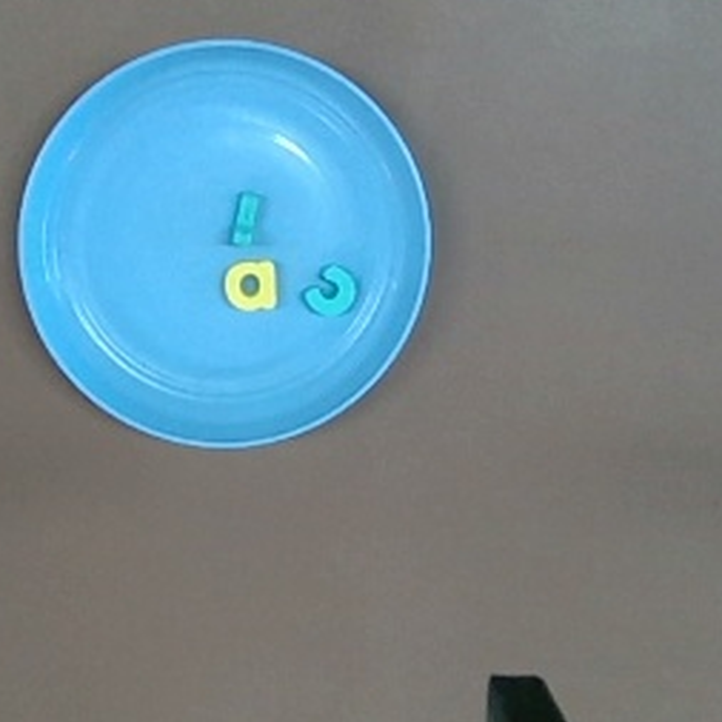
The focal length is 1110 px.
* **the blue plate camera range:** 55.3 cm.
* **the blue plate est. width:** 19.8 cm.
